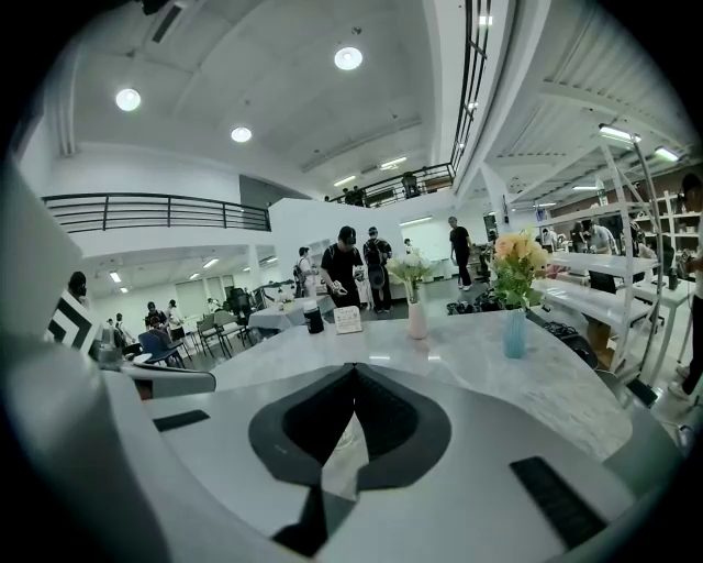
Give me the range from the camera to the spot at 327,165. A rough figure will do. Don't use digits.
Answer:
Five hundred ninety-seven centimetres.
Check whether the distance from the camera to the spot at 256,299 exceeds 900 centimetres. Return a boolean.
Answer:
False
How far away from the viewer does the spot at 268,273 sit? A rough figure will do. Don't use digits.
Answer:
Five hundred seven centimetres.
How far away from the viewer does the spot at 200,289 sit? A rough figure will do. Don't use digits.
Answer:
Three hundred seventy centimetres.
